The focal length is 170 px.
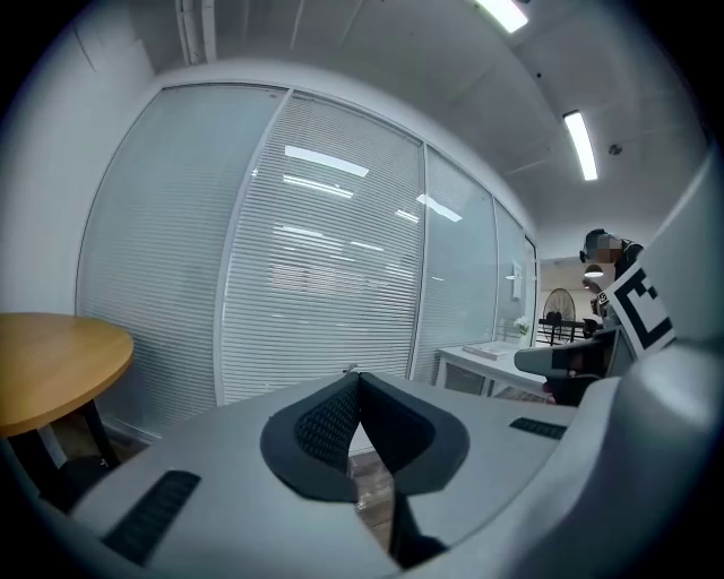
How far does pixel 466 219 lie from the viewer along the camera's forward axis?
3.845 feet

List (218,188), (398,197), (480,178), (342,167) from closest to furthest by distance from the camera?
1. (218,188)
2. (342,167)
3. (398,197)
4. (480,178)

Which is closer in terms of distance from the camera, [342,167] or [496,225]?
[342,167]

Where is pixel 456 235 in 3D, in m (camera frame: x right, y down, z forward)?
(0.685, -0.389, 1.103)

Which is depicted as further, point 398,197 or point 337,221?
point 398,197

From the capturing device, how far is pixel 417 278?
94.3cm

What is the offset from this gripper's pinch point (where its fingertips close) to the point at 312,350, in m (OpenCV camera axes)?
(-0.216, 0.207, 0.591)

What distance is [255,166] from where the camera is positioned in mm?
594

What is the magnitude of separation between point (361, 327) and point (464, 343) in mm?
864

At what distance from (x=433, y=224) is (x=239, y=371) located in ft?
4.263

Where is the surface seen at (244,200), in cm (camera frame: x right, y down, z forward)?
(-48.3, -37.3, 58.4)

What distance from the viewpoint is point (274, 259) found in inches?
25.25

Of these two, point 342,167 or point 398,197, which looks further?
point 398,197

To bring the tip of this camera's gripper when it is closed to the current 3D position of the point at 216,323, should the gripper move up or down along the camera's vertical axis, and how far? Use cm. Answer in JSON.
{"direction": "down", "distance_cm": 7.8}

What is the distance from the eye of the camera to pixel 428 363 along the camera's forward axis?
0.973 meters

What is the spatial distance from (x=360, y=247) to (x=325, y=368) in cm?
58.4

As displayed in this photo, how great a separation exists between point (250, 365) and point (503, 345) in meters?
1.769

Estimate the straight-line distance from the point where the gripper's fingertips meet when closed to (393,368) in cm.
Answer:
86.2

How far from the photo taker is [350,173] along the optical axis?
0.782 m

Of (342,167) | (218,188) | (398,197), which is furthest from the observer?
(398,197)

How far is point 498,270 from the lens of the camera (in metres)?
1.370

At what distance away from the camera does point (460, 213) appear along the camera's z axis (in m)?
1.146

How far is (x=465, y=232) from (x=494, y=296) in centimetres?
68.4

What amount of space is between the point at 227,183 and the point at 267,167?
0.189 m

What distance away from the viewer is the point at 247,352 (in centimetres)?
58.8

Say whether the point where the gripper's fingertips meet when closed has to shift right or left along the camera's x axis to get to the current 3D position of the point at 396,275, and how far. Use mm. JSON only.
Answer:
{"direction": "right", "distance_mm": 178}

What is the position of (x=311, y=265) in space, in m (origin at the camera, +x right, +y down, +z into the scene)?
(-0.210, -0.105, 0.705)
